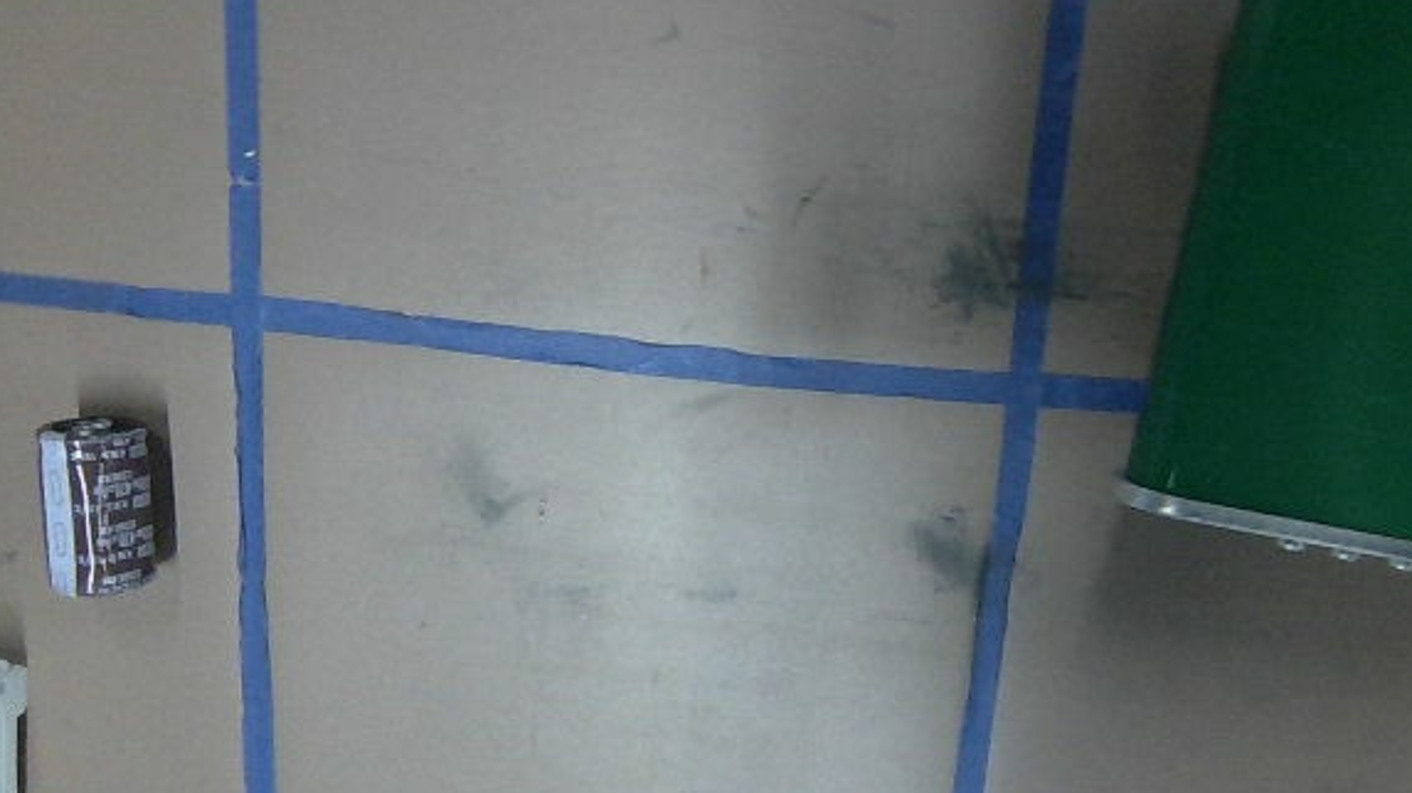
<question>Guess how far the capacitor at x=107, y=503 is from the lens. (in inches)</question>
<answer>13.6 inches.</answer>
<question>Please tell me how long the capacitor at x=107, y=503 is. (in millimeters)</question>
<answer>54 millimeters end to end.</answer>
